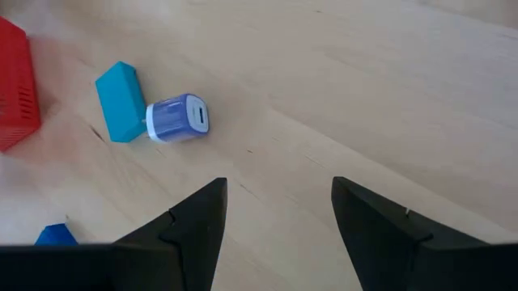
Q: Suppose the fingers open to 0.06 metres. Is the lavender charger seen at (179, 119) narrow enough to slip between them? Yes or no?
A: Yes.
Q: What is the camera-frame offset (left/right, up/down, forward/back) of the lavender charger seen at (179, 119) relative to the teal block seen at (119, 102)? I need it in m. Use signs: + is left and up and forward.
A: (-0.064, -0.019, -0.043)
